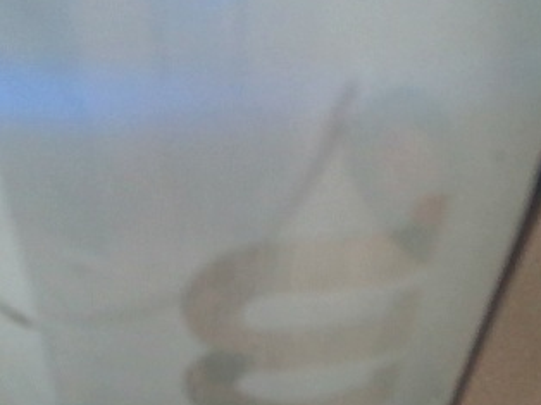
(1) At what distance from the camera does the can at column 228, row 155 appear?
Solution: 2.6 inches
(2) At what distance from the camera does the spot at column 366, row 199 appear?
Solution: 2.8 inches
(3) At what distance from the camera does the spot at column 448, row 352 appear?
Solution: 7.0 inches
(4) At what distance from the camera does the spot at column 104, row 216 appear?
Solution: 2.6 inches
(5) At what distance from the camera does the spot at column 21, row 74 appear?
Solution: 2.4 inches
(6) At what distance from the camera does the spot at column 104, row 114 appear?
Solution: 2.5 inches
